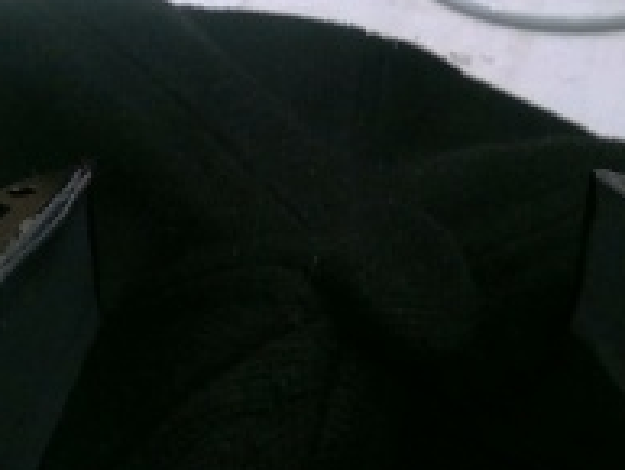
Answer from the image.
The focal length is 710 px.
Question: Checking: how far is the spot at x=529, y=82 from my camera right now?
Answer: around 0.252 meters

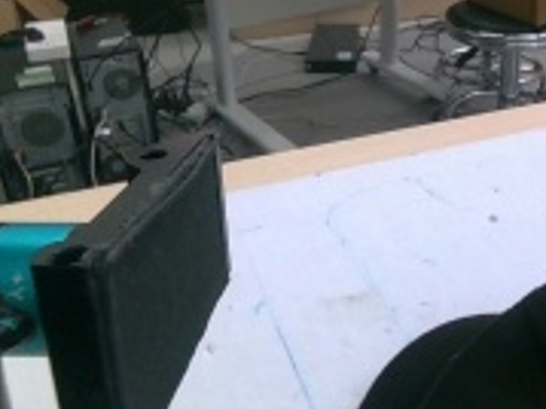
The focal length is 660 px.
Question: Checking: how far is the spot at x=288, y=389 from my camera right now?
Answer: around 0.303 meters

